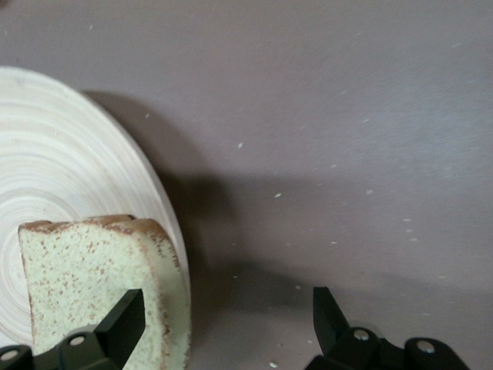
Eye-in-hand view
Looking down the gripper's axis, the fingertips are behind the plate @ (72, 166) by 6.0 centimeters.
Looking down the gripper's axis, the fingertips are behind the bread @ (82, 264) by 2.1 centimeters.
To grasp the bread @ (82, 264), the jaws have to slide left.
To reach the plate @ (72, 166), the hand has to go left.
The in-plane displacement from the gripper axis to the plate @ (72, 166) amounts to 11.6 centimeters to the left and 6.8 centimeters up.
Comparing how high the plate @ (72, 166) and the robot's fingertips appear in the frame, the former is higher.
